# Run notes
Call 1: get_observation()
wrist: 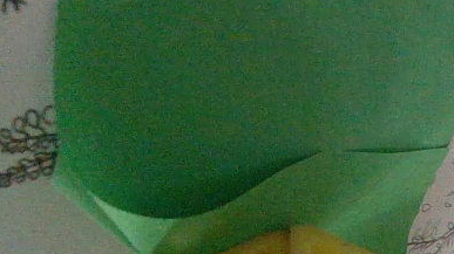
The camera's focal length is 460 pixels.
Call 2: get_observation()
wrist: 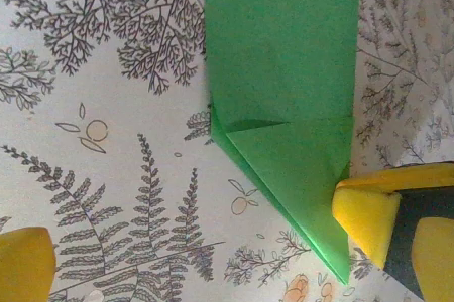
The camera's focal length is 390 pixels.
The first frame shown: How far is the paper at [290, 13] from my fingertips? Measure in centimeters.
5.1 cm
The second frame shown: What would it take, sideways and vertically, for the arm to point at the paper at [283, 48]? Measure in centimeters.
2.5 cm to the right, then 1.2 cm up
